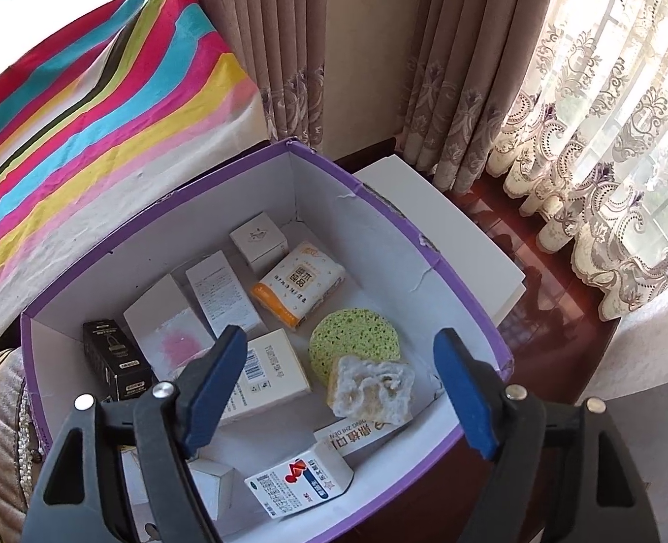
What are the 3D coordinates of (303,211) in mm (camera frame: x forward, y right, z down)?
(301, -31, -61)

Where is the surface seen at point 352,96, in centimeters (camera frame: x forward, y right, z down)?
(73.2, 4.8, -48.0)

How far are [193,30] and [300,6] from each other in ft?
1.021

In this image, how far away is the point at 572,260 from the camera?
0.770 meters

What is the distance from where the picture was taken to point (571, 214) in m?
0.629

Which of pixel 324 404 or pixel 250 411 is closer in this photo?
pixel 250 411

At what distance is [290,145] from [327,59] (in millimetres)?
530

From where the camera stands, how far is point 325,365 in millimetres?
247

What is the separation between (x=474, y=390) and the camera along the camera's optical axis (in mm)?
76

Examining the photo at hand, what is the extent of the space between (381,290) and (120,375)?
0.236 m

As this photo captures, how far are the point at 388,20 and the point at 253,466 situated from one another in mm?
887

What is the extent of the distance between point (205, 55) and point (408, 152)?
80.7 centimetres

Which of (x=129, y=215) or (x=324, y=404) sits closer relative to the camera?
(x=129, y=215)

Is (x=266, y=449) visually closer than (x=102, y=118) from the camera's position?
Yes

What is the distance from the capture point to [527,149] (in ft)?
2.363

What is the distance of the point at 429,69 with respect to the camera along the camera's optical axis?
65.1 cm

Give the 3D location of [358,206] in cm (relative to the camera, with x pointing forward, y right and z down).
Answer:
(22.3, 1.8, -4.9)

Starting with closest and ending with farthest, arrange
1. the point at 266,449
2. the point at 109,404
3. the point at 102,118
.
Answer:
the point at 109,404 < the point at 266,449 < the point at 102,118

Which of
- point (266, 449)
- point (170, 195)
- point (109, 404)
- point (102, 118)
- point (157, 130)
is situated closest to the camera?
point (109, 404)

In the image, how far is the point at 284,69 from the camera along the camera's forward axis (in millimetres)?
515

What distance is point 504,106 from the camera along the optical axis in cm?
58.7

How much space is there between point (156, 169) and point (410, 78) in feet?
2.709

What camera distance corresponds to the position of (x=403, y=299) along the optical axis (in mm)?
242
